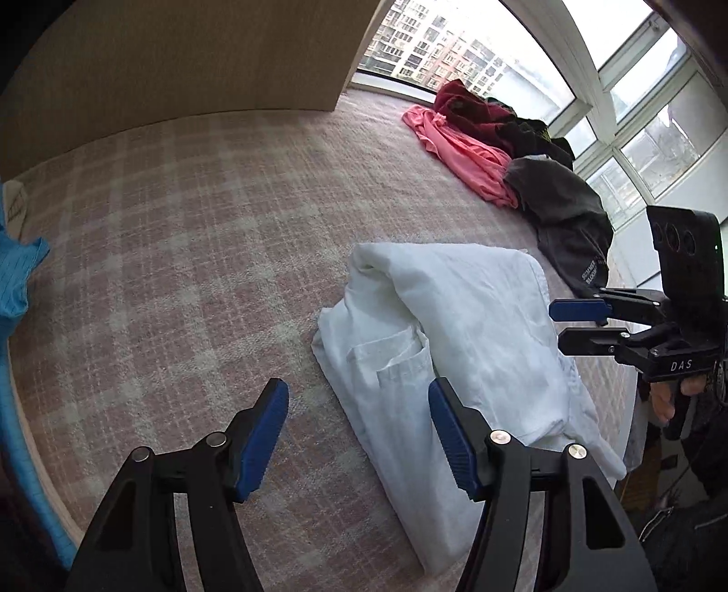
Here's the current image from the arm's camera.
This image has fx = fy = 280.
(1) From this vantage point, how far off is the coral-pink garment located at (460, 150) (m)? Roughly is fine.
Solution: Around 0.32 m.
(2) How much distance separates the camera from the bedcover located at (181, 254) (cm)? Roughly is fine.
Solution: Looks like 14 cm.
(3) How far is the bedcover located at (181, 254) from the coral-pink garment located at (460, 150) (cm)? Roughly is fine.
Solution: Roughly 35 cm.
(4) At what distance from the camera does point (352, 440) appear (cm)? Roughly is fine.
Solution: It's 14 cm away.
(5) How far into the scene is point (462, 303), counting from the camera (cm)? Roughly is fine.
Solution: Depth: 14 cm.
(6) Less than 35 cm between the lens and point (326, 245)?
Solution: yes
